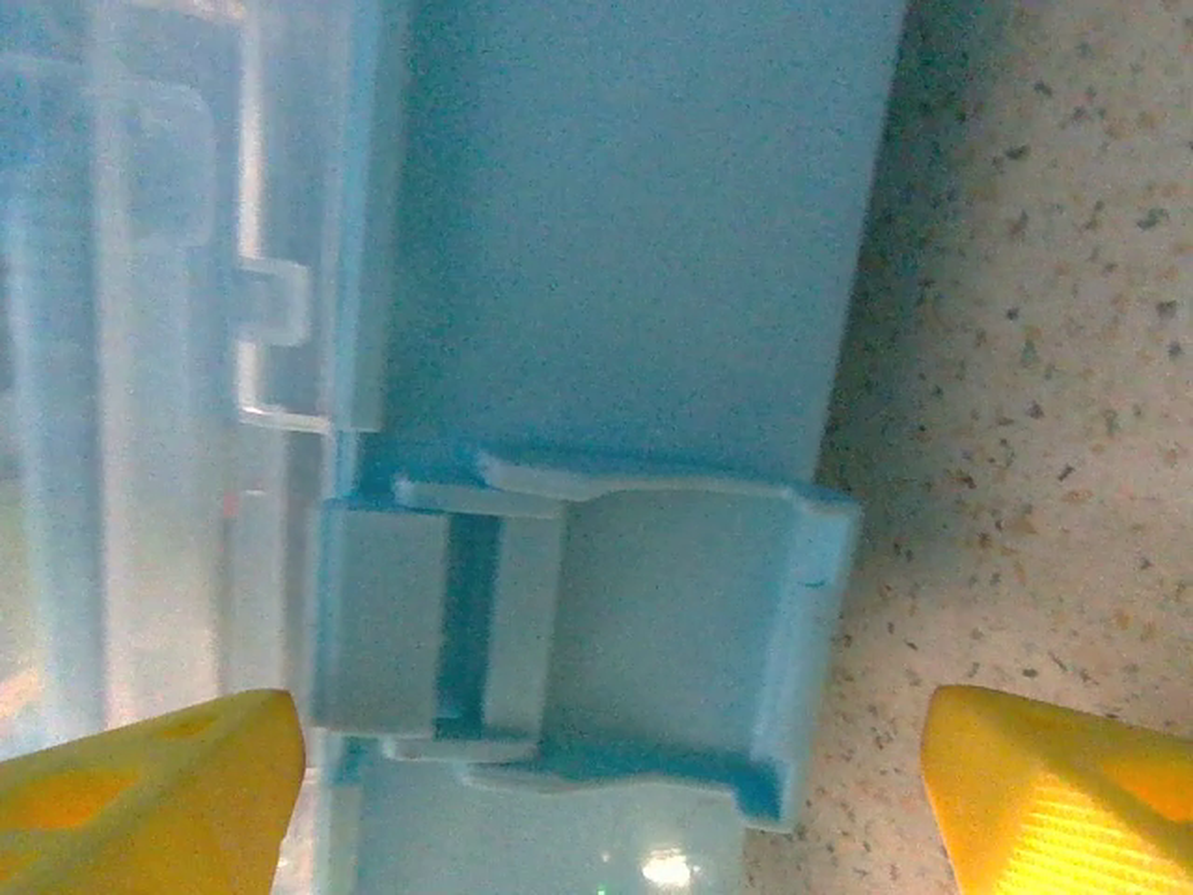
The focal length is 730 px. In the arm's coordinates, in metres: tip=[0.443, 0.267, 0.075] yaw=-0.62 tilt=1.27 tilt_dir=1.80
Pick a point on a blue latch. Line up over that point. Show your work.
Blue latch: at (578, 653)
Where the gripper would land: (610, 726)
Gap right in the image ≈ 0.003 m
Gap up in the image ≈ 0.010 m
Image right, in the arm's axes = (cos(yaw), sin(yaw)) = (cos(-0.62), sin(-0.62)) = (0.814, -0.581)
Image up, in the arm's axes = (-sin(yaw), cos(yaw)) = (0.581, 0.814)
Move = gap right × image right + gap up × image up = 0.003 × (0.814, -0.581) + 0.010 × (0.581, 0.814) = (0.008, 0.006) m
Goal = tip + move = (0.443, 0.267) + (0.008, 0.006) = (0.451, 0.273) m
Length of the move = √(0.008² + 0.006²) = 0.010 m
Lined up to begin with (within 0.02 m)? 0.010 < 0.02, so yes
